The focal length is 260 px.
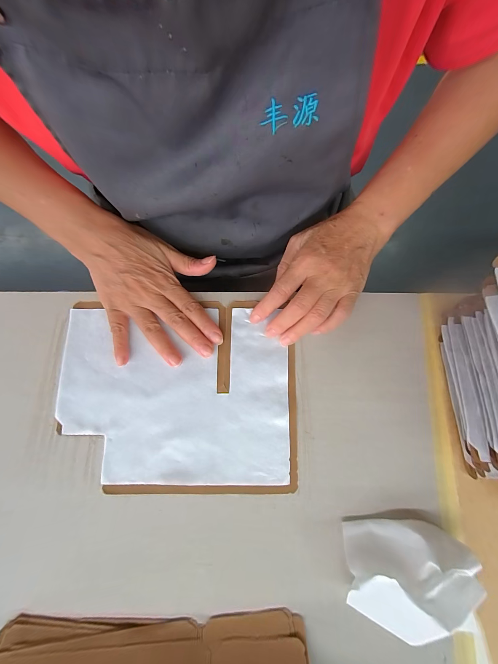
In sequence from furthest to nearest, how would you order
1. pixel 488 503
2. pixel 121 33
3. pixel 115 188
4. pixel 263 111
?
pixel 488 503 > pixel 115 188 > pixel 263 111 > pixel 121 33

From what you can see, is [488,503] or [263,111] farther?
[488,503]

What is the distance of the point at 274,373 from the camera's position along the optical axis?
27.5cm

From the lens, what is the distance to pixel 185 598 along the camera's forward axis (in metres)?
0.232

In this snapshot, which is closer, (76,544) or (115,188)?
(115,188)

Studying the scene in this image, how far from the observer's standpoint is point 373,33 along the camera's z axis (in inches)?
5.59

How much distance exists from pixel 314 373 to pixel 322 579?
18.6 centimetres

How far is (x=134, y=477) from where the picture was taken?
25.6 cm

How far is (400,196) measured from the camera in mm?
250

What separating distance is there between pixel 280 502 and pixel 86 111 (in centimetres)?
35.3

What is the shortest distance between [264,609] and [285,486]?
103mm

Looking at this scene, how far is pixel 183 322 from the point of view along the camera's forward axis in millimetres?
273

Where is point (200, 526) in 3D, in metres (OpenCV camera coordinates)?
(-0.046, 0.184, 0.245)

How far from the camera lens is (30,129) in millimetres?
216

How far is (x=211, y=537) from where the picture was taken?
0.796ft

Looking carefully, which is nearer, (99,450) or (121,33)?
(121,33)

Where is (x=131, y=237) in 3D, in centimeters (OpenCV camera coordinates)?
(-11.9, -9.6, 26.3)

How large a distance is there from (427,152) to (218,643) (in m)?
0.476

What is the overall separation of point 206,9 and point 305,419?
0.950ft

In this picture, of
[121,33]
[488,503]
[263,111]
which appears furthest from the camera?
[488,503]

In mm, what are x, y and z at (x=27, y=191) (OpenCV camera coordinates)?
(-205, -130, 240)

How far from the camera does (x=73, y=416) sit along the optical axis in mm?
269

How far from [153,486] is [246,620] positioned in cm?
14.0
